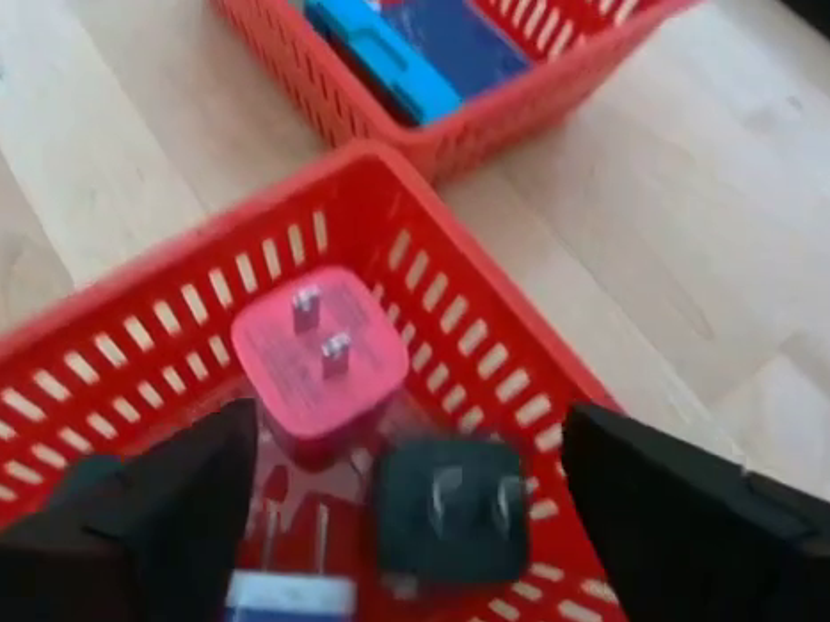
<question>Which object has less sideways clearance from the picture's right border, the pink plug cube at [319, 363] or the black plug cube at [452, 507]?
(a) the black plug cube (b) the pink plug cube</question>
<answer>(a)</answer>
<question>Counting pixel columns from the left edge, does the black plug cube at [452, 507] sit in a lower-numbered column than the pink plug cube at [319, 363]?
(a) no (b) yes</question>
<answer>(a)</answer>
<question>Scrolling through this picture from its lower end, which of the pink plug cube at [319, 363] or the black plug cube at [452, 507] do you come across first?
(a) the pink plug cube (b) the black plug cube</question>
<answer>(b)</answer>
